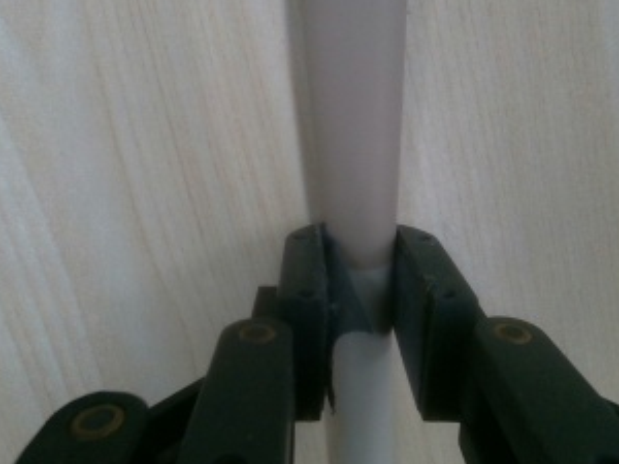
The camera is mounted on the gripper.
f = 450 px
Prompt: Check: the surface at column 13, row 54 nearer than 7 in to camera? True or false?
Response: true

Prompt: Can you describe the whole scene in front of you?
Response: I'm looking down at a pale surface with a wood-grain pattern. A long, slim, greyish-white rod or handle runs from the top of the view to the bottom, with my two dark gripper fingers on either side of it.

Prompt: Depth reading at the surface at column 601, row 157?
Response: Estimated at 4.7 in.

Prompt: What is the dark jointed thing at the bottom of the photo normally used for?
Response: It is normally used for grasping and holding objects.

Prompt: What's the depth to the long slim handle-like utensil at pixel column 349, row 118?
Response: The camera is 3.4 in from the long slim handle-like utensil at pixel column 349, row 118.

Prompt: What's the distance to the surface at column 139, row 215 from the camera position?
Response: The surface at column 139, row 215 sits about 4.3 in away.

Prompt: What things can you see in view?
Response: I can see two dark gripper fingers, a long greyish-white rod or handle, and a pale wood-grain surface.

